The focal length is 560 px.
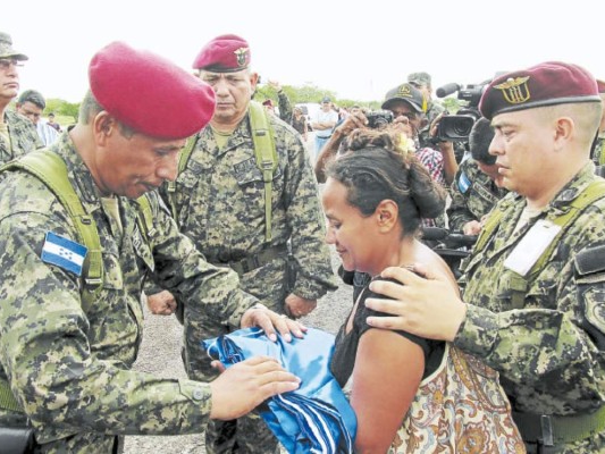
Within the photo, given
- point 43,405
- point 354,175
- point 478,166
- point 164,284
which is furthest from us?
point 478,166

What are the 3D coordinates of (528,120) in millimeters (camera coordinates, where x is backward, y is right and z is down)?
(-2013, 800, -376)

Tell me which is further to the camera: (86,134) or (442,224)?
(442,224)

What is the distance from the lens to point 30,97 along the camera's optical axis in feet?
30.3

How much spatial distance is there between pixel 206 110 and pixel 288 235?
5.77 ft

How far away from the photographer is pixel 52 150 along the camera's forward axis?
1.89 meters

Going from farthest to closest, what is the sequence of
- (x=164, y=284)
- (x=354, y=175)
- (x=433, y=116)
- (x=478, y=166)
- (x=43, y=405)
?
(x=433, y=116), (x=478, y=166), (x=164, y=284), (x=354, y=175), (x=43, y=405)

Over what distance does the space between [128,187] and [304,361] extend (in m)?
0.83

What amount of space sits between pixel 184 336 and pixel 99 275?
1.75 metres

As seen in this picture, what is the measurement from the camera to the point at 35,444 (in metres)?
1.74

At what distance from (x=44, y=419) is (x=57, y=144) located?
2.95ft

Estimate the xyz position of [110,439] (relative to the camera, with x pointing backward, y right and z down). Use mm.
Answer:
(-2007, -685, 760)

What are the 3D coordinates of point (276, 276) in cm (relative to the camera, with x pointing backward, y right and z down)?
(-343, -16, 30)

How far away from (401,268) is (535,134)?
32.0 inches

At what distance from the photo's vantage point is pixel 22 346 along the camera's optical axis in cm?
147

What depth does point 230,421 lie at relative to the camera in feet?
10.4

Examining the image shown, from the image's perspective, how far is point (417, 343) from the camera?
1523 millimetres

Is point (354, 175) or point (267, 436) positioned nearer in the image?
point (354, 175)

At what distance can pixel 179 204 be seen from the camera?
3.42 metres

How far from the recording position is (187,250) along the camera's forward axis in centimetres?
246

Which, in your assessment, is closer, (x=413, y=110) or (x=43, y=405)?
(x=43, y=405)

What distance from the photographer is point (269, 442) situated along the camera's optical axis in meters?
3.17

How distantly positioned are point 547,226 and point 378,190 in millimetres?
628
